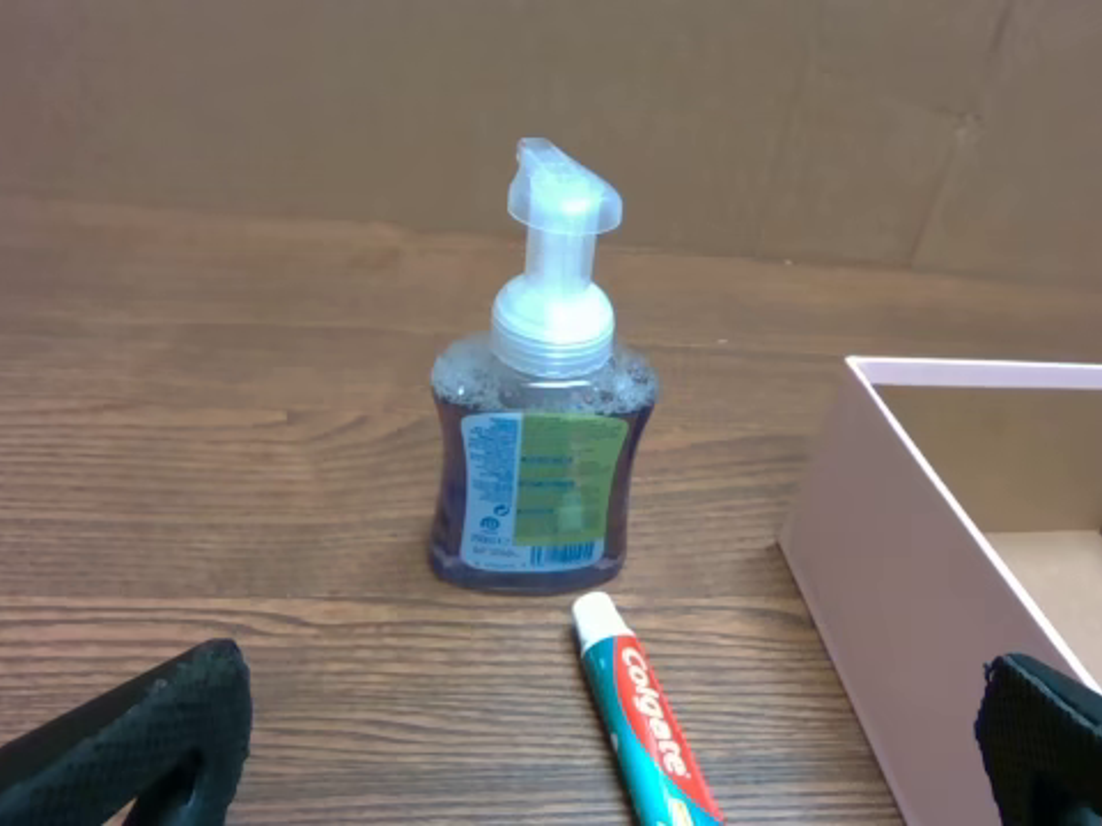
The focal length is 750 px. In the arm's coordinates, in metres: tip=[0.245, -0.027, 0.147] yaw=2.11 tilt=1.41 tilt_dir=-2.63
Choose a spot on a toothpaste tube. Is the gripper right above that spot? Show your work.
Toothpaste tube: at (646, 739)
Spot straight below the gripper: below the image
Gap right in the image ≈ 0.031 m
Gap up in the image ≈ 0.079 m
Image right, in the arm's axes = (cos(yaw), sin(yaw)) = (cos(2.11), sin(2.11)) = (-0.513, 0.858)
Image up, in the arm's axes = (-sin(yaw), cos(yaw)) = (-0.858, -0.513)
Move = gap right · image right + gap up · image up = 0.031 · (-0.513, 0.858) + 0.079 · (-0.858, -0.513) = (-0.084, -0.014) m
Target = tip + move = (0.245, -0.027) + (-0.084, -0.014) = (0.161, -0.041) m
Distance to move = √((-0.084)² + (-0.014)²) = 0.085 m
Lined up (within 0.02 m)? 0.085 ≥ 0.02, so no
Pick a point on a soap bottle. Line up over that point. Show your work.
Soap bottle: at (538, 437)
Spot straight below the gripper: below the image
Gap right in the image ≈ -0.016 m
Gap up in the image ≈ 0.145 m
Image right, in the arm's axes = (cos(yaw), sin(yaw)) = (cos(2.11), sin(2.11)) = (-0.513, 0.858)
Image up, in the arm's axes = (-sin(yaw), cos(yaw)) = (-0.858, -0.513)
Move = gap right · image right + gap up · image up = -0.016 · (-0.513, 0.858) + 0.145 · (-0.858, -0.513) = (-0.116, -0.088) m
Target = tip + move = (0.245, -0.027) + (-0.116, -0.088) = (0.129, -0.115) m
Distance to move = √((-0.116)² + (-0.088)²) = 0.146 m
Lined up before moving (within 0.02 m)? 0.146 ≥ 0.02, so no
